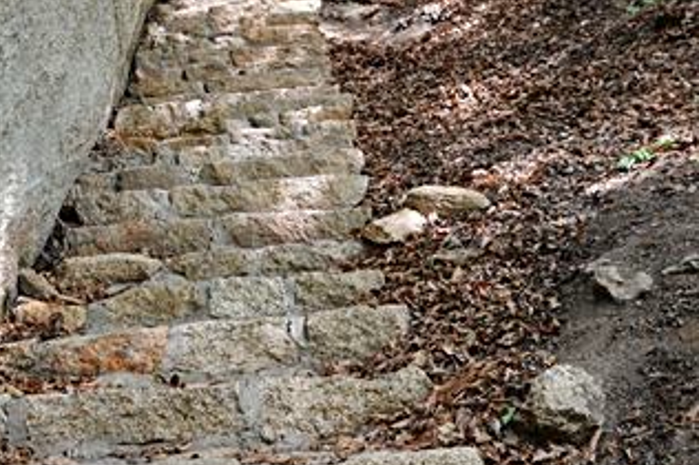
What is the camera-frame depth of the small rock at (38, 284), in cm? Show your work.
Edge pixels: (17, 280), (59, 294)
Actual size across the line of sight ≈ 17.1 cm
Size in the image = √((59 - 17)² + (294 - 280)²) = 44 px
Focal length ≈ 980 px
Distance = focal length × actual size / size in the image = 980 × 17.1 / 44 = 380.9 cm
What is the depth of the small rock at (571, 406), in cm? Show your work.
Edge pixels: (526, 402), (606, 402)
Actual size across the line of sight ≈ 21.2 cm
Size in the image = 606 - 526 = 80 px
Distance = focal length × actual size / size in the image = 980 × 21.2 / 80 = 259.7 cm
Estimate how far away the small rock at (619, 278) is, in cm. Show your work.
Edge pixels: (587, 267), (648, 292)
Actual size across the line of sight ≈ 19.9 cm
Size in the image = √((648 - 587)² + (292 - 267)²) = 66 px
Distance = focal length × actual size / size in the image = 980 × 19.9 / 66 = 295.5 cm
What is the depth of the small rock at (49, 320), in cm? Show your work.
Edge pixels: (13, 314), (86, 321)
Actual size across the line of sight ≈ 27.4 cm
Size in the image = √((86 - 13)² + (321 - 314)²) = 73 px
Distance = focal length × actual size / size in the image = 980 × 27.4 / 73 = 367.8 cm
